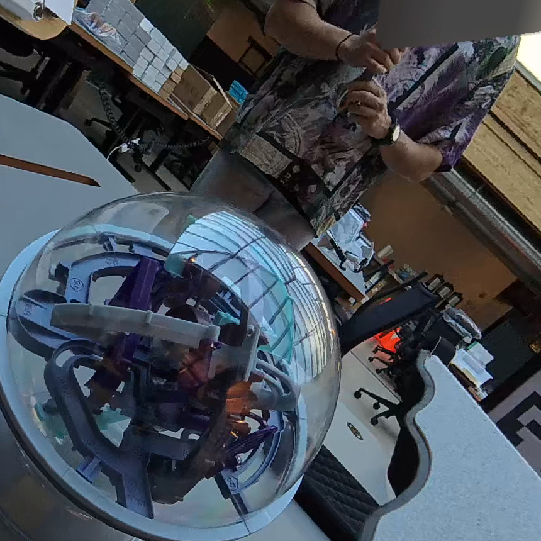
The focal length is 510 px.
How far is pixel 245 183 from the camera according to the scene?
1680 millimetres

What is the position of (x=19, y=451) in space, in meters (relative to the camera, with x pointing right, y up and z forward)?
(-0.130, -0.092, 0.232)

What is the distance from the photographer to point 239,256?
0.721ft

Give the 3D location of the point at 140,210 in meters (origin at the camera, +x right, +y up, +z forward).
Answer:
(-0.056, 0.024, 0.219)

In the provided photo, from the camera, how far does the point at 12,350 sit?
0.181m

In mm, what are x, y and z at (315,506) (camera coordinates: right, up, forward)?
(40, -212, 437)

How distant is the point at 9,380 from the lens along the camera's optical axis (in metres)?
0.173

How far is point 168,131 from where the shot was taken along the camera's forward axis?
15.764 ft

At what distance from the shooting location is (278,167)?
1629mm

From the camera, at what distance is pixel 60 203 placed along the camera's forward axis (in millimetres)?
571

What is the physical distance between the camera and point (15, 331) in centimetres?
18.7

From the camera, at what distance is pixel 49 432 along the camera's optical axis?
172mm
